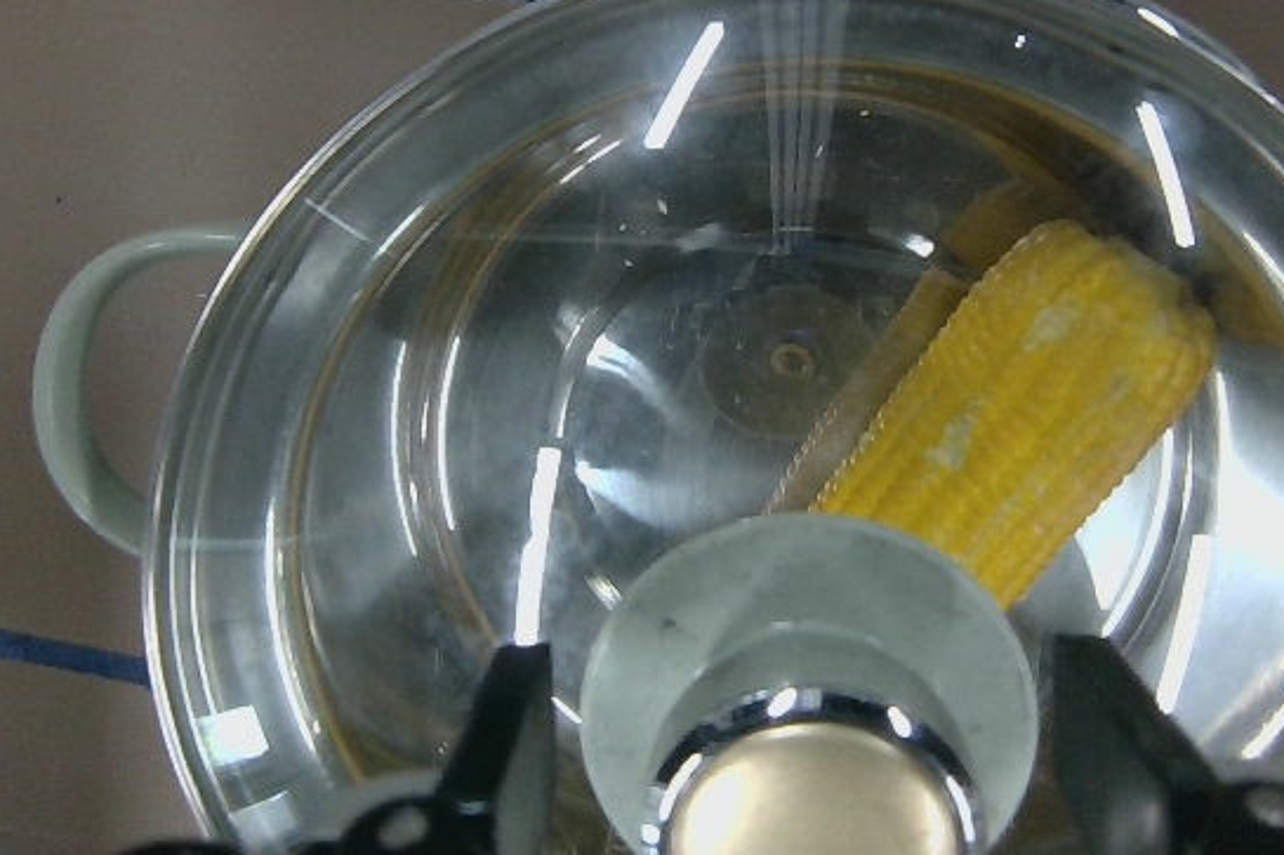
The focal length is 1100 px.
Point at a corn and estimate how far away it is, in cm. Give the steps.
Pixel: (1077, 349)
Edge pixels: (932, 344), (1115, 484)
Size in the image = sqrt((1115 - 932)^2 + (484 - 344)^2) = 230 px
True size: about 4.9 cm
Depth = focal length * true size / size in the image = 1100 * 4.9 / 230 = 23.4 cm
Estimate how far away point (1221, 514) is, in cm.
23.6
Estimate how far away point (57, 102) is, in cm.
32.9
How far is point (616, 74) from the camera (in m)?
0.20
